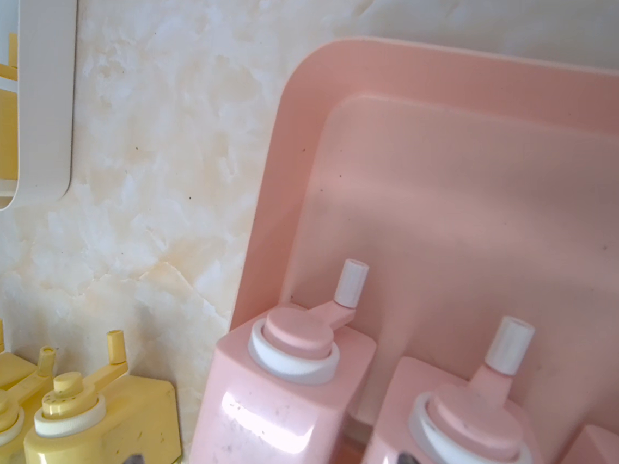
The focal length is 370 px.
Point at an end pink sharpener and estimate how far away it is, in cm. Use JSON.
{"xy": [289, 364], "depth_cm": 12.7}
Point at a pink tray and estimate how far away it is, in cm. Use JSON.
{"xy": [591, 203], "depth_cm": 14.2}
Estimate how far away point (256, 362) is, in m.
0.133
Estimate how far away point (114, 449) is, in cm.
20.5
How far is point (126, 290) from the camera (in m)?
0.260
